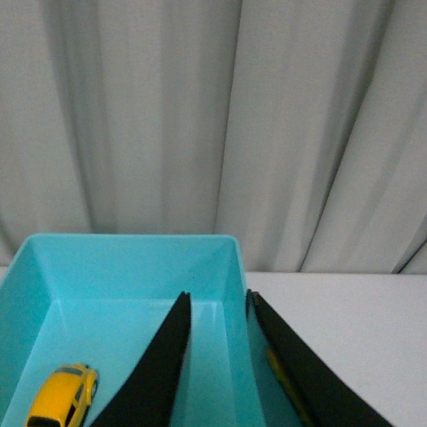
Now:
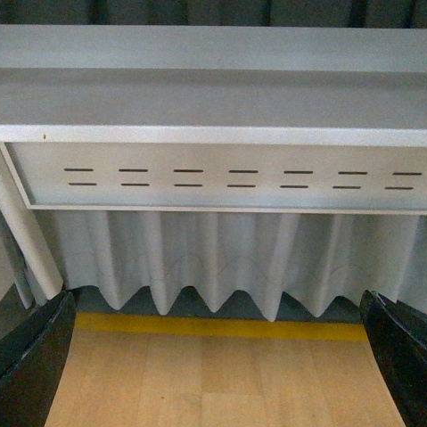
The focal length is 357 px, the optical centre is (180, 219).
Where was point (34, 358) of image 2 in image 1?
on the gripper
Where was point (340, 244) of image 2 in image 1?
hidden
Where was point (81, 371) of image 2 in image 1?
hidden
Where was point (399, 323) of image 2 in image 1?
on the gripper
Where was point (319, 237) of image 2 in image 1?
hidden
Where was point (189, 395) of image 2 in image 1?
out of view
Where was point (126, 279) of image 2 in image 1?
hidden
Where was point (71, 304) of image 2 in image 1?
on the gripper
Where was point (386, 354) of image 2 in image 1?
on the gripper
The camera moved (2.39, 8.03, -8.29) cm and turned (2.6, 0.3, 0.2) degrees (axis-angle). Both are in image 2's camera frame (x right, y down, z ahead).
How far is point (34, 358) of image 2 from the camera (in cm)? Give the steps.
Match in image 1: it moves with the camera, so can't triangulate
Depth ≈ 7.7 cm
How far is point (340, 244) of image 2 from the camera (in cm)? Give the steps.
Match in image 1: hidden, so can't triangulate
Depth ≈ 74.0 cm
